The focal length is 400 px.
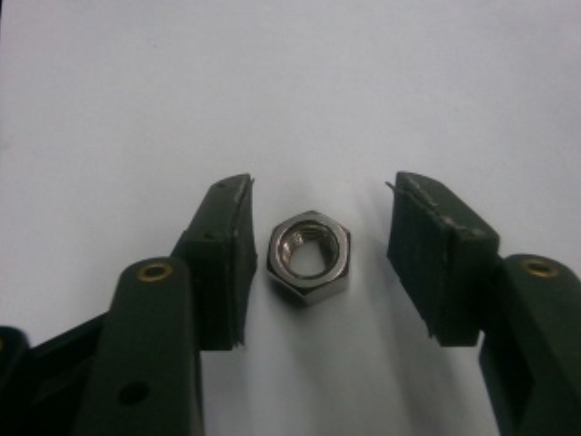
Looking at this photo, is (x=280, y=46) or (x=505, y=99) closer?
(x=505, y=99)

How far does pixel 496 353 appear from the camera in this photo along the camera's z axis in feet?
0.223

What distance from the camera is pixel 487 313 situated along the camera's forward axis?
71 mm

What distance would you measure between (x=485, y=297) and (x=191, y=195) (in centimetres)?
8.9

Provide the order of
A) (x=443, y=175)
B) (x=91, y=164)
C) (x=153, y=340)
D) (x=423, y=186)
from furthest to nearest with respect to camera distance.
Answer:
(x=91, y=164) → (x=443, y=175) → (x=423, y=186) → (x=153, y=340)

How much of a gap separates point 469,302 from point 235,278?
44 millimetres

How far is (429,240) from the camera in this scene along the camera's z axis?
0.077m

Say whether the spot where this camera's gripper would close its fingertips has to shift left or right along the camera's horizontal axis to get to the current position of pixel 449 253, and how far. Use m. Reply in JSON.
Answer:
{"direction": "right", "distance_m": 0.018}

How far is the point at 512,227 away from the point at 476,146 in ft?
0.091

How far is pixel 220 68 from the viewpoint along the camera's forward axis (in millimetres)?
149

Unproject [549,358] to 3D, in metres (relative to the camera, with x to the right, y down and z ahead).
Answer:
(0.034, 0.019, 0.052)

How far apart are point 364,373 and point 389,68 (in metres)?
0.100

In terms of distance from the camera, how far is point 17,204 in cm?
13.6

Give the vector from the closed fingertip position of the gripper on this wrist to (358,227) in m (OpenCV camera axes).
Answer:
(0.009, -0.004, 0.001)

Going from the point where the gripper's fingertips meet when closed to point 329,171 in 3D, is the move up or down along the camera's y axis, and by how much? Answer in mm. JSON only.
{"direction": "up", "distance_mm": 21}

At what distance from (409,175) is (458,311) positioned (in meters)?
0.035

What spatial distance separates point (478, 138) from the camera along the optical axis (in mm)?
120

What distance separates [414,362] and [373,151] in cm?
6.2

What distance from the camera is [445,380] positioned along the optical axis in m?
0.093

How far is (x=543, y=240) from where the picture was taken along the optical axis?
0.104 metres

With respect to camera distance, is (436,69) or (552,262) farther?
(436,69)

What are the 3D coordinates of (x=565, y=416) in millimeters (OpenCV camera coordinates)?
(34, 24, 48)

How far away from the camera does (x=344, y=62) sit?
0.462 ft

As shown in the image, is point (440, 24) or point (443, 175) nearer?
point (443, 175)

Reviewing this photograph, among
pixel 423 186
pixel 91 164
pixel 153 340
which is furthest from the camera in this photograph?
pixel 91 164

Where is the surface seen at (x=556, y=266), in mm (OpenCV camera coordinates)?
(46, 8, 68)

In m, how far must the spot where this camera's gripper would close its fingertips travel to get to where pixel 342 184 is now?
0.019
